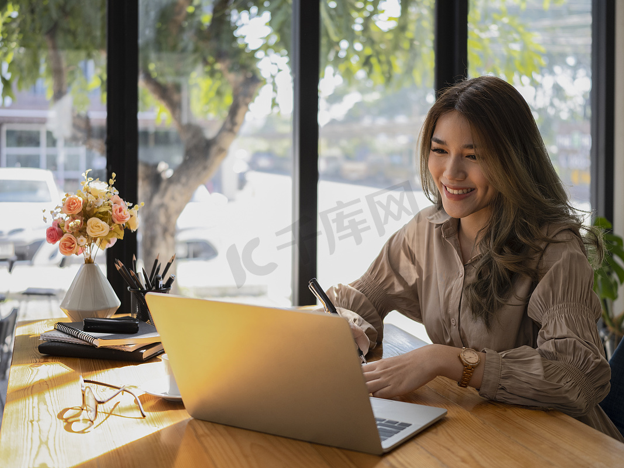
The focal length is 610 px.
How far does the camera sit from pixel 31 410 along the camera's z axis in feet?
3.49

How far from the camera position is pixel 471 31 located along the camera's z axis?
2753mm

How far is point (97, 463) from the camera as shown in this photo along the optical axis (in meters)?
0.85

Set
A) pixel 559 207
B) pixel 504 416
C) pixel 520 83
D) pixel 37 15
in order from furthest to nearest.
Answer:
1. pixel 520 83
2. pixel 37 15
3. pixel 559 207
4. pixel 504 416

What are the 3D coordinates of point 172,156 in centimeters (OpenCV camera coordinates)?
(-57, -32, 248)

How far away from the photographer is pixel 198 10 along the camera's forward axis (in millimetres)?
2456

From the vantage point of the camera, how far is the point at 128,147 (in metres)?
2.40

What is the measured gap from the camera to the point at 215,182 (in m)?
2.53

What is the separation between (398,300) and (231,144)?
116cm

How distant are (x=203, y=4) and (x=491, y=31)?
1.31 meters

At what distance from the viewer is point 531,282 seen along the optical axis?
134cm

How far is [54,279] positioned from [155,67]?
0.94m

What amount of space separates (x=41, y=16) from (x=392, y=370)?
6.61ft

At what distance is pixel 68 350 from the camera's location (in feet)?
4.61

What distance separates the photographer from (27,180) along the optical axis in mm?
2388

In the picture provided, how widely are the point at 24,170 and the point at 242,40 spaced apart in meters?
1.01

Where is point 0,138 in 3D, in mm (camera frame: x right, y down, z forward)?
(-1202, -370, 2366)

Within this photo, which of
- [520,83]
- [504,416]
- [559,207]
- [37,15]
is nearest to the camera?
[504,416]

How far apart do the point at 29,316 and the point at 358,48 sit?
1.75 metres

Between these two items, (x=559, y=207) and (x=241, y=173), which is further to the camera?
(x=241, y=173)

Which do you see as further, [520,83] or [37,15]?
[520,83]

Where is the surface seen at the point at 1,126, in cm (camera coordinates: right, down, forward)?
(-120, -42, 237)

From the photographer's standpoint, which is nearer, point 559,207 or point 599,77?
point 559,207
